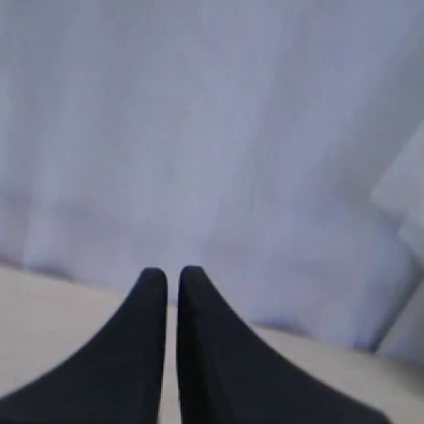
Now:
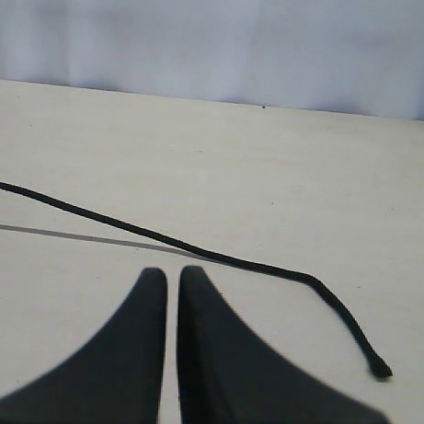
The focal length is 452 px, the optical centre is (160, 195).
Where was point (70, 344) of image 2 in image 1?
out of view
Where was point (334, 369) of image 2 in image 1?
out of view
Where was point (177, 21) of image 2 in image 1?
[137, 228]
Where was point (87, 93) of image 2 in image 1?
[38, 274]
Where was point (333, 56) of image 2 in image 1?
[280, 280]
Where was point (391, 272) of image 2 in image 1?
out of view
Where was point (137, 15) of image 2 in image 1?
[100, 216]
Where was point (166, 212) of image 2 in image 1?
out of view
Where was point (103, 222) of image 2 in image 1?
out of view
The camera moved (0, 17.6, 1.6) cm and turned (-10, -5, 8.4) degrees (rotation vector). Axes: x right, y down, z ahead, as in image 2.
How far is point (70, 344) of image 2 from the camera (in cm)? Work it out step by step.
Same point in image 1: out of view, so can't triangulate
Estimated depth: about 32.1 cm
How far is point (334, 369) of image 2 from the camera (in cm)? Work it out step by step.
Same point in image 1: out of view, so can't triangulate
Estimated depth: about 32.0 cm
